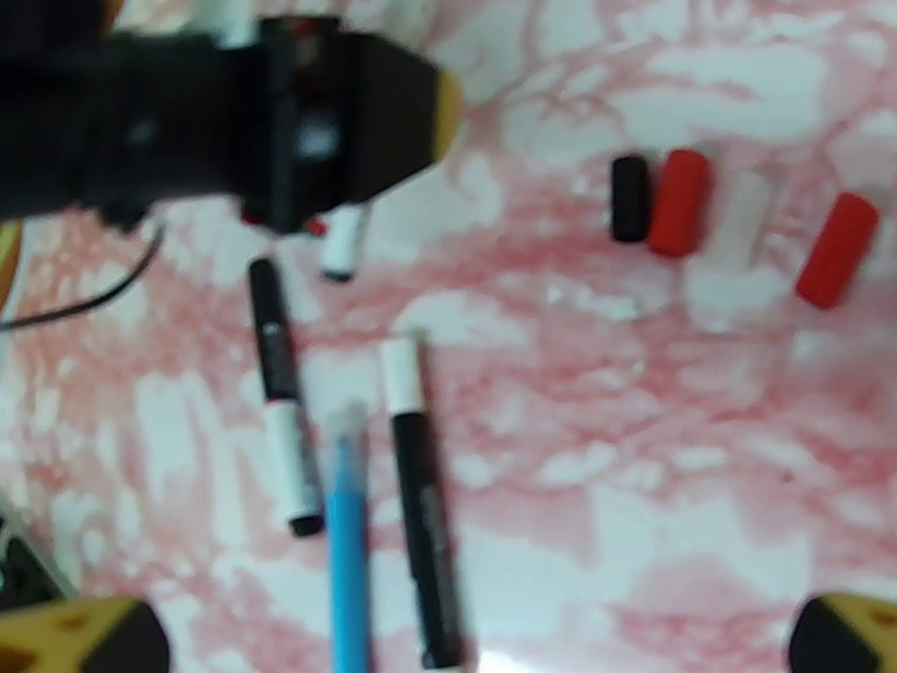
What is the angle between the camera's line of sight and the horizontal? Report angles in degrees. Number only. 53
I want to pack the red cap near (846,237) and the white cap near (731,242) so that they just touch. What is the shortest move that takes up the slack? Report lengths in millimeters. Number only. 24
